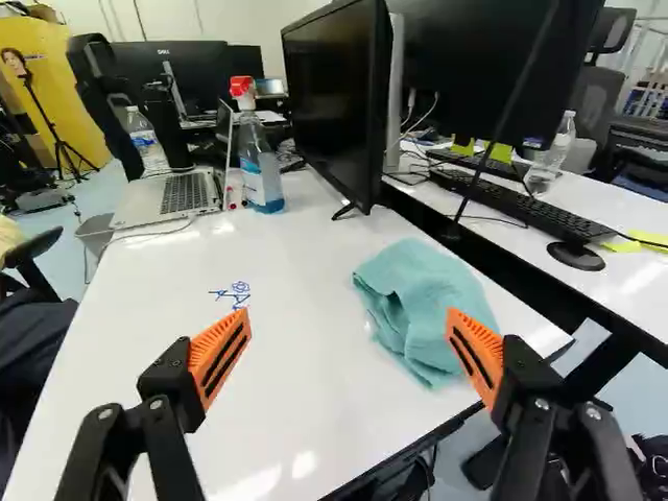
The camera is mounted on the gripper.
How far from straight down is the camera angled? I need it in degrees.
~55 deg
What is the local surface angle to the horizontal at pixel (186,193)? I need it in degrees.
~1 deg
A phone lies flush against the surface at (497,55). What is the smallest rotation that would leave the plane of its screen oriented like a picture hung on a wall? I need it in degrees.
~6 deg
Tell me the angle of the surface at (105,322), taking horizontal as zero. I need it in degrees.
~0 deg
